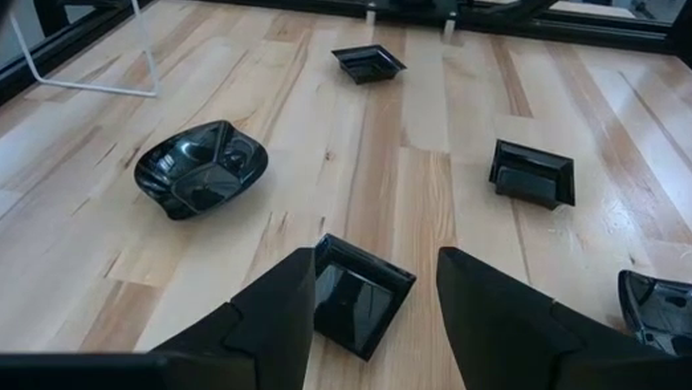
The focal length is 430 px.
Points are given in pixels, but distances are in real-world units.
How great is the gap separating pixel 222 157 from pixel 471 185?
19.3 cm

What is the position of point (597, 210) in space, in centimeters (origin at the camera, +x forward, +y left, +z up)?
(33.0, -19.3, -1.2)

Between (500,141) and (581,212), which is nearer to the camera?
(581,212)

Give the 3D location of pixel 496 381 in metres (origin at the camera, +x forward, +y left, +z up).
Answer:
(0.076, -0.027, -0.033)

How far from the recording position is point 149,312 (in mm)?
239

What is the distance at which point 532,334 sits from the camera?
0.212 ft

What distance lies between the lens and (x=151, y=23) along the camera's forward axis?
0.538 m

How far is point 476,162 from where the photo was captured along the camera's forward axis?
14.38 inches

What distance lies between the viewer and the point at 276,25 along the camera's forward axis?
1.818ft

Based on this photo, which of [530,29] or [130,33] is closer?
[130,33]

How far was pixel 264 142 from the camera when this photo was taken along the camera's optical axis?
0.364 meters

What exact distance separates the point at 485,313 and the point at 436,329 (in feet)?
0.577

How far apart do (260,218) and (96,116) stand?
20.0cm

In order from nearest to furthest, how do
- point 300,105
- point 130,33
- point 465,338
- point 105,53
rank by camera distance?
1. point 465,338
2. point 300,105
3. point 105,53
4. point 130,33

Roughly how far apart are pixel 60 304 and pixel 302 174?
0.589 ft

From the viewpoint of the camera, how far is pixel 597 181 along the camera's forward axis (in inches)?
14.08

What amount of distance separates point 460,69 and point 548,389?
0.478 meters

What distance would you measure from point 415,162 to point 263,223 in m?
0.140

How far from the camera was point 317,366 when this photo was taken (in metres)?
0.223

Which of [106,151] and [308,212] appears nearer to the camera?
[308,212]

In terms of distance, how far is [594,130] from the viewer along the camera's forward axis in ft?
1.368

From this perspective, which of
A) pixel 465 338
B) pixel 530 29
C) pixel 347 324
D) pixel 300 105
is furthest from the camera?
pixel 530 29

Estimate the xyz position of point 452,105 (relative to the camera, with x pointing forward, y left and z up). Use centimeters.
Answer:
(43.4, -10.7, 9.0)
